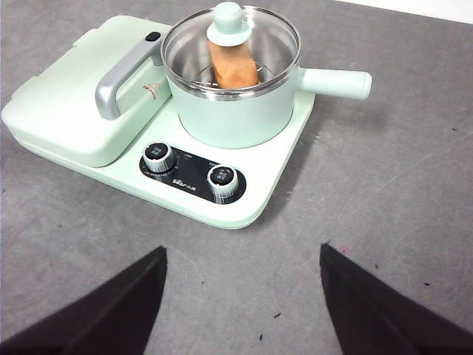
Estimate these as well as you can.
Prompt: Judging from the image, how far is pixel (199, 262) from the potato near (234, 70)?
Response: Around 8.8 in, point to point.

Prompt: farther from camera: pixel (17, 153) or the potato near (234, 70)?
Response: Pixel (17, 153) is more distant.

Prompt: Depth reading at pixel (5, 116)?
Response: Depth: 16.2 in.

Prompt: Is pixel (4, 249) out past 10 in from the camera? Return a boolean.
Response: True

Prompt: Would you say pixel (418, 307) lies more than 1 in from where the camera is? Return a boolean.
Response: True

